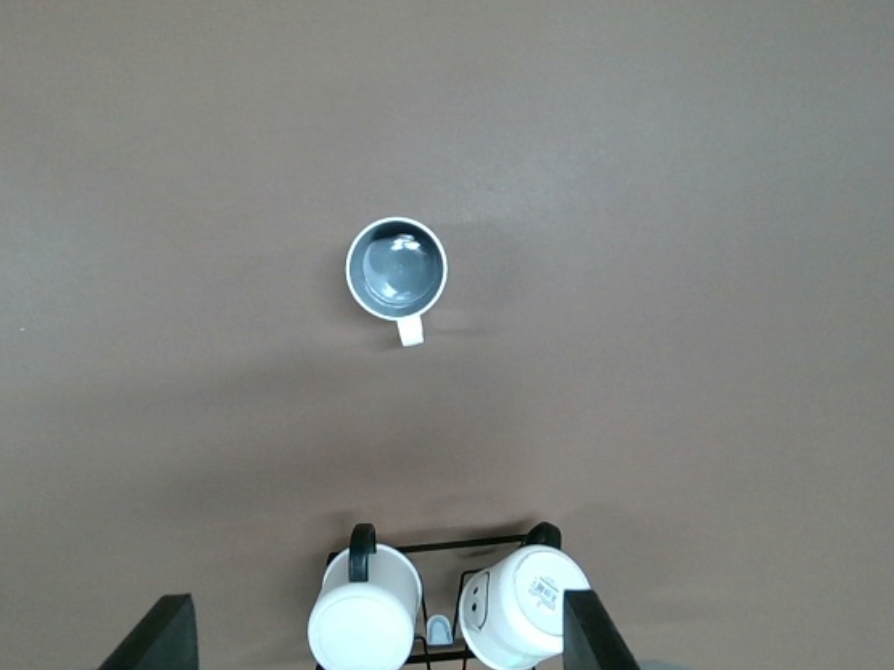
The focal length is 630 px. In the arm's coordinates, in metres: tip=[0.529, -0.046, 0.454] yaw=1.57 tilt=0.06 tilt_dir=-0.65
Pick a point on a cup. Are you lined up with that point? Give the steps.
Cup: pixel (397, 268)
Spot straight below the gripper: (423, 359)
Offset right in the image ≈ -0.022 m
Offset up in the image ≈ 0.089 m
Image right, in the arm's axes = (cos(yaw), sin(yaw)) = (cos(1.57), sin(1.57)) = (0.001, 1.000)
Image up, in the arm's axes = (-sin(yaw), cos(yaw)) = (-1.000, 0.001)
Move = offset right × image right + offset up × image up = -0.022 × (0.001, 1.000) + 0.089 × (-1.000, 0.001) = (-0.089, -0.022) m
New position = tip + move = (0.529, -0.046) + (-0.089, -0.022) = (0.440, -0.068) m
Length of the move = √((-0.089)² + (-0.022)²) = 0.092 m
Lined up (within 0.02 m)? 0.092 ≥ 0.02, so no
